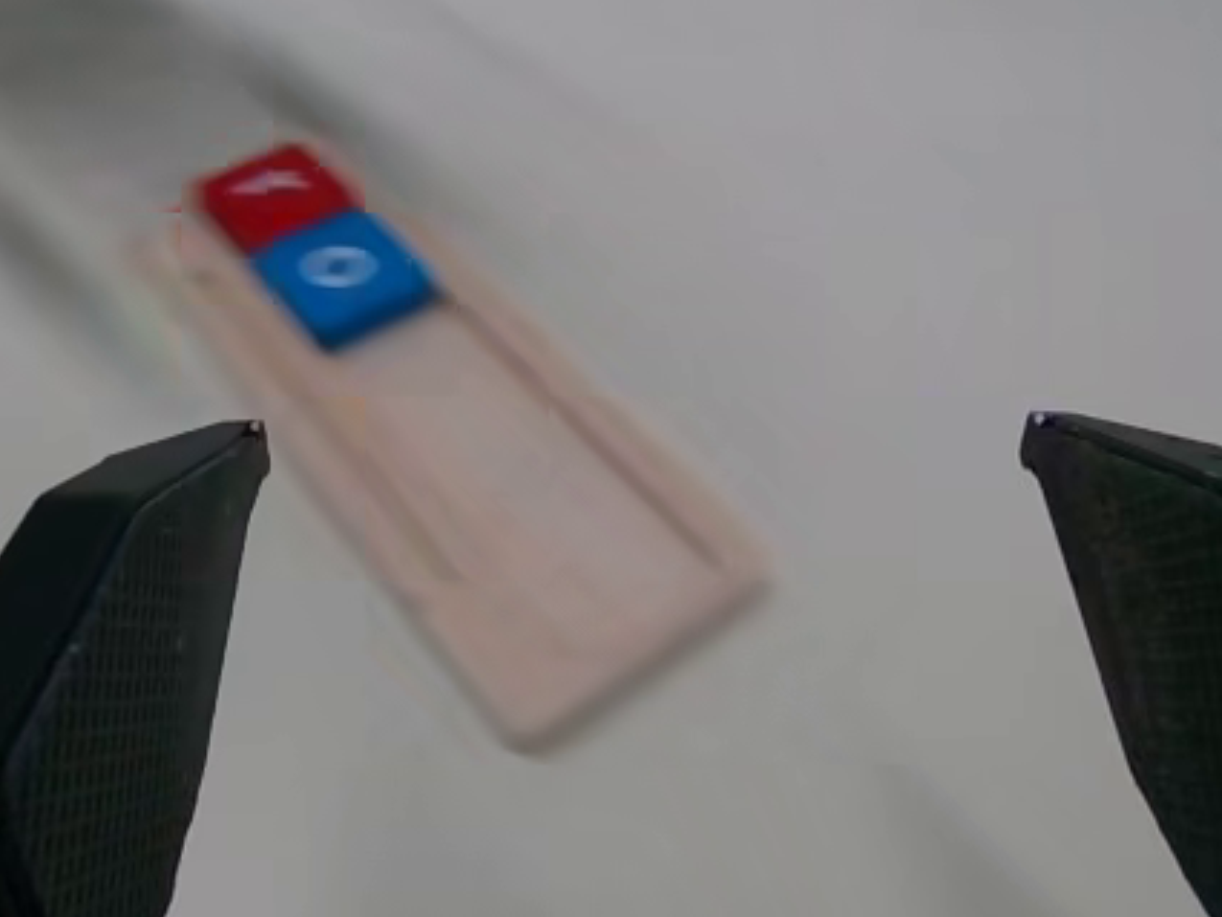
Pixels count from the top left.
Q1. Does the width of the red block located at (283, 191) exceed 7 cm?
A: No B: Yes
A1. A

Q2. Give me the depth of the wooden tray.
A: 45.2 cm B: 21.9 cm
A2. B

Q3. distance the red block located at (283, 191) and the wooden tray located at (544, 544)
A: 37.6 cm B: 11.0 cm C: 69.5 cm D: 20.3 cm
A3. B

